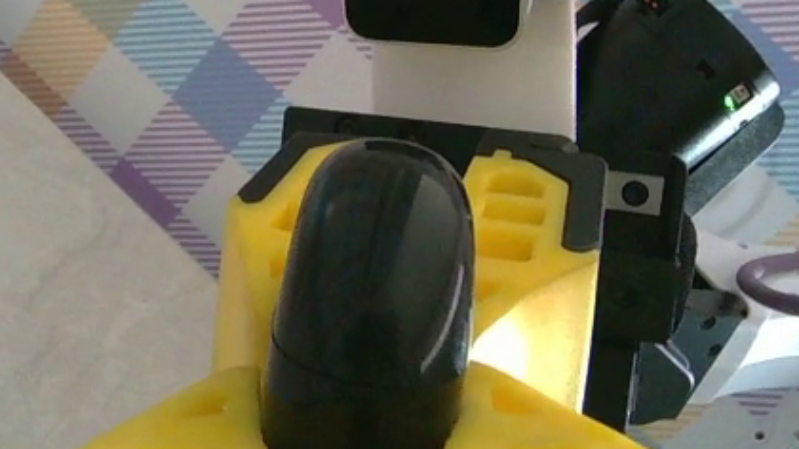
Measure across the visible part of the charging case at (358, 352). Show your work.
True size ≈ 1.9 cm
Opposite edges: (271, 337), (464, 372)
Apparent size = √((464 - 271)² + (372 - 337)²) = 196 px
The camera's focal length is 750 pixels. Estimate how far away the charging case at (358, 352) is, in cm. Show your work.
Depth = focal length × true size / apparent size = 750 × 1.9 / 196 = 7.3 cm
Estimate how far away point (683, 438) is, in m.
0.68
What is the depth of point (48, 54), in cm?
82.4
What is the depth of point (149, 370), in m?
0.58
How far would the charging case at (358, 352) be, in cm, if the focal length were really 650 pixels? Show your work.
Depth = focal length × true size / apparent size = 650 × 1.9 / 196 = 6.3 cm
